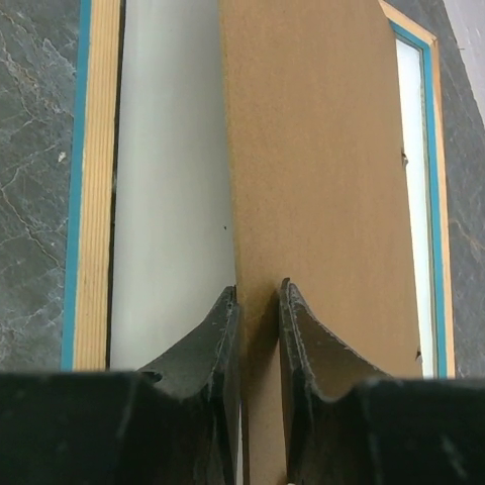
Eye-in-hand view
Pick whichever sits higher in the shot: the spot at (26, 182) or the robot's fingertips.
The spot at (26, 182)
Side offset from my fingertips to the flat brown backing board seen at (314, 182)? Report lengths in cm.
Right by 2.4 centimetres
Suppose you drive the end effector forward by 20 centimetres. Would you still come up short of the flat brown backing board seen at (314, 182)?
No
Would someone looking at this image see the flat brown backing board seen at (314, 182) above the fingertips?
Yes
